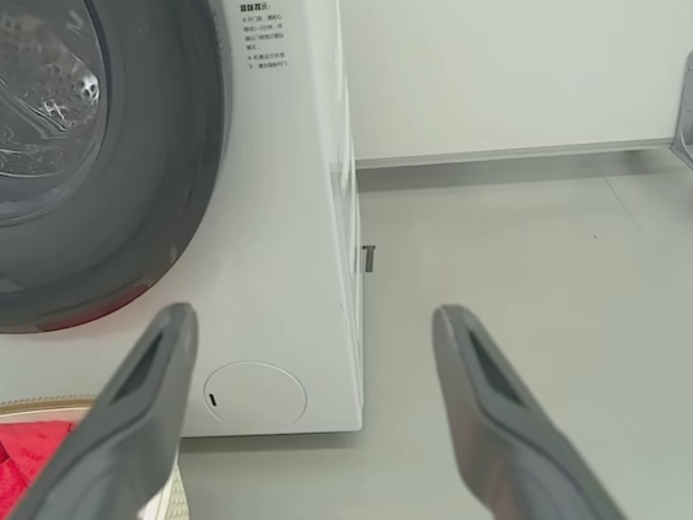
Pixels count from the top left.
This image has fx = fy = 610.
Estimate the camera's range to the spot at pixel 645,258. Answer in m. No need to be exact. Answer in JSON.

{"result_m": 0.87}

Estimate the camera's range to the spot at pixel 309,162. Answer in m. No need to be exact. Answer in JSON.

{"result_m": 0.44}

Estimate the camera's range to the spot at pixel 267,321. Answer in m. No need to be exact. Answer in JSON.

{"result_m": 0.52}

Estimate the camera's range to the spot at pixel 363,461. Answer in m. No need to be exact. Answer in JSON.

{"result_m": 0.60}

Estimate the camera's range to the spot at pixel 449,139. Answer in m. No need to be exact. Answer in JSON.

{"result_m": 1.04}

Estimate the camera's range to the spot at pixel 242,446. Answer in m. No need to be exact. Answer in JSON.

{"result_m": 0.63}

